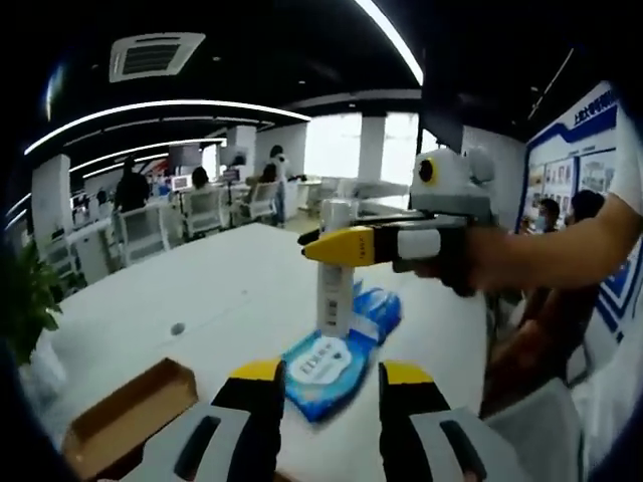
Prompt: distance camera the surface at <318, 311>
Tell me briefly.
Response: Estimated at 0.18 m.

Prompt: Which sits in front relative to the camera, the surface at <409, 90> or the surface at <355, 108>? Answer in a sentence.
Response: The surface at <409, 90> is closest.

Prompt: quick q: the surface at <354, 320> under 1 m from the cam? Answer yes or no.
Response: Yes

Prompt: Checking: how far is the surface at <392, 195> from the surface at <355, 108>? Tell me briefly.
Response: Approximately 2.49 m.

